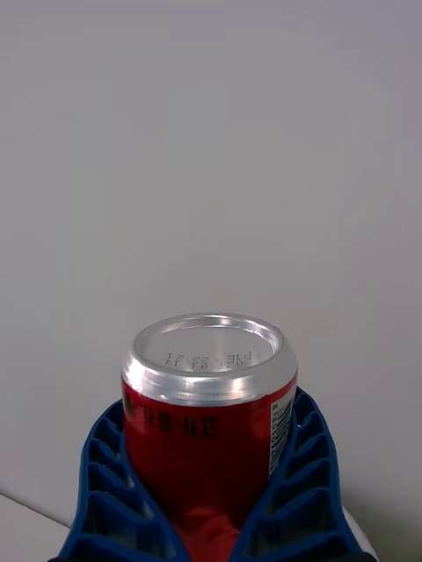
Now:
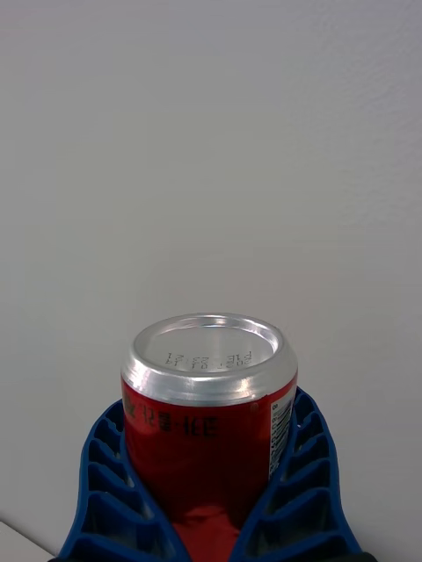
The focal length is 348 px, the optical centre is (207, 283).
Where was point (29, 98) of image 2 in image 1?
[18, 144]
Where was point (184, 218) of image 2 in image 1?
[162, 234]
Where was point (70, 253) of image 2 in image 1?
[72, 274]
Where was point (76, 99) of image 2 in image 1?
[57, 141]
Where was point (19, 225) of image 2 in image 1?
[25, 254]
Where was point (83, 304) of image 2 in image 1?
[89, 316]
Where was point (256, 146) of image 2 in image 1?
[212, 167]
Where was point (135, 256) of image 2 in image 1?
[127, 271]
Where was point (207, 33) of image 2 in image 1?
[159, 76]
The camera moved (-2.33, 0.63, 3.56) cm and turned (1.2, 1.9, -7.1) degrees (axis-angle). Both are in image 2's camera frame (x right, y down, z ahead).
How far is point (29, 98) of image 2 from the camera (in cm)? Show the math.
In image 1: (18, 144)
Lens distortion: small
Without the rotation = (18, 144) rotated by (-1.2, -1.9, 7.1) degrees = (23, 127)
Shift in y = 127 - 98 = 29 px
Pixels from centre = 127 - 283 = -156 px
Depth = (focal length * move down - pixels from centre * move ahead) / shift = (348 * 0.63 - (-156) * 3.56) / 29 = (219.24 - (-555.36)) / 29 = 774.6 / 29 = 26.7 cm
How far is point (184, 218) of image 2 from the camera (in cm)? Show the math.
In image 1: (162, 234)
Lens distortion: small
Without the rotation = (162, 234) rotated by (-1.2, -1.9, 7.1) degrees = (156, 235)
Shift in x = 156 - 184 = -28 px
Pixels from centre = 156 - 207 = -51 px
Depth = (focal length * move right - pixels from centre * move ahead) / shift = (348 * (-2.33) - (-51) * 3.56) / (-28) = (-810.84 - (-181.56)) / (-28) = -629.28 / (-28) = 22.5 cm
